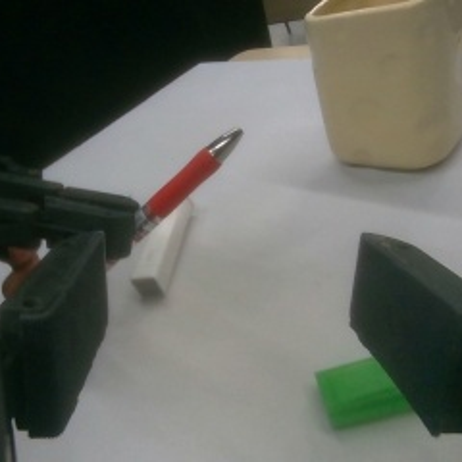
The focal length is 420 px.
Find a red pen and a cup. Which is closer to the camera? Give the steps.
Red pen: pixel (203, 166), depth ≈ 18.7 cm
Cup: pixel (395, 47), depth ≈ 23.2 cm
Depths: 18.7 < 23.2
Closer: red pen
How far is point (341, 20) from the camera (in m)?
0.243
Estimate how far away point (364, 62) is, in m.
0.249
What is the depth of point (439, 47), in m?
0.229
